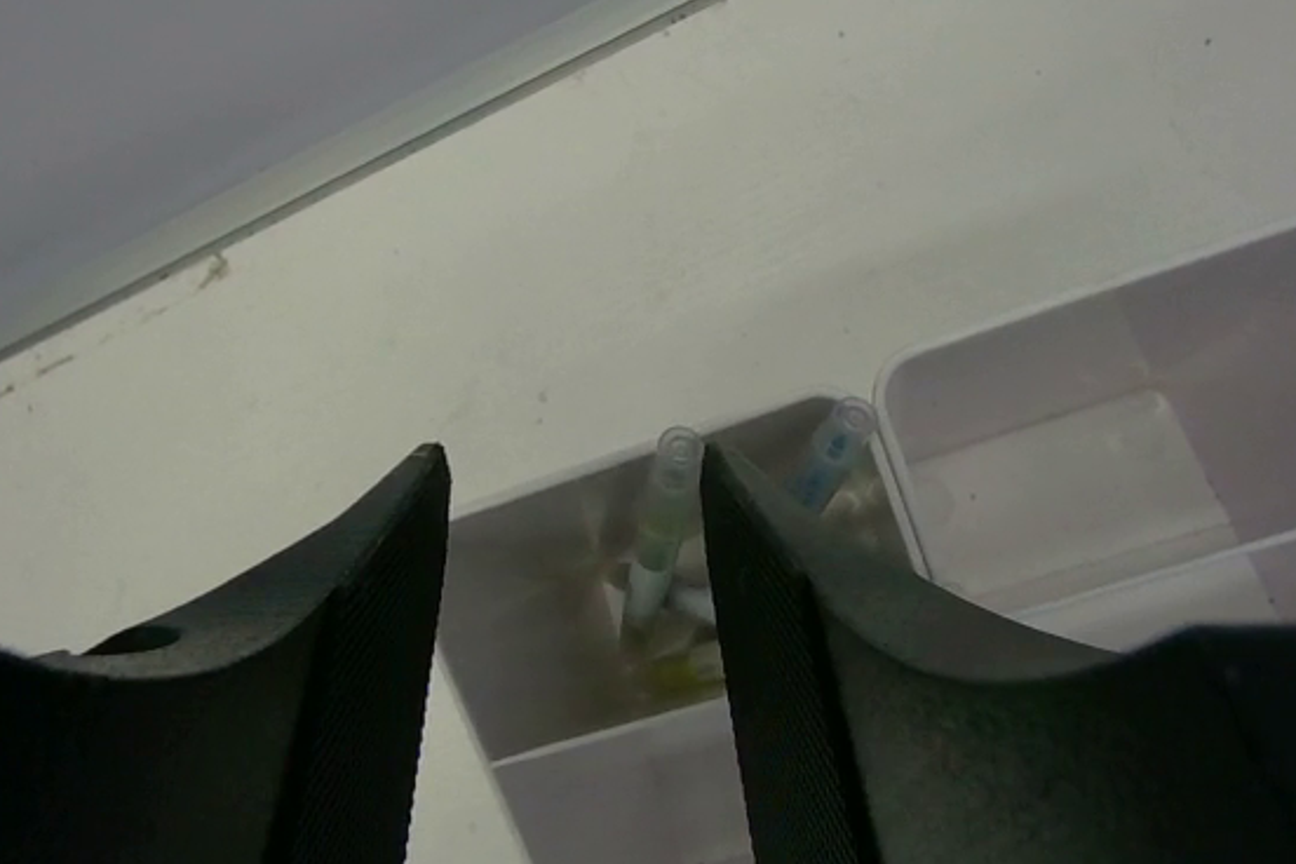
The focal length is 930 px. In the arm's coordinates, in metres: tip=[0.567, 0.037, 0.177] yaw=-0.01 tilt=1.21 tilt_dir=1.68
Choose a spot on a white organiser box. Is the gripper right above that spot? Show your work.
White organiser box: at (1090, 463)
Going straight down, the gripper lands at: (624, 477)
Offset right in the picture ~ 0.106 m
Offset up in the picture ~ 0.019 m
Picture right, in the arm's axes = (cos(yaw), sin(yaw)) = (cos(-0.01), sin(-0.01)) = (1.000, -0.010)
Picture up, in the arm's axes = (-sin(yaw), cos(yaw)) = (0.010, 1.000)
Move = offset right * picture right + offset up * picture up = 0.106 * (1.000, -0.010) + 0.019 * (0.010, 1.000) = (0.106, 0.018) m
New position = tip + move = (0.567, 0.037) + (0.106, 0.018) = (0.673, 0.055) m
Length of the move = sqrt(0.106**2 + 0.018**2) = 0.108 m
Lined up (within 0.02 m)? 0.108 >= 0.02, so no
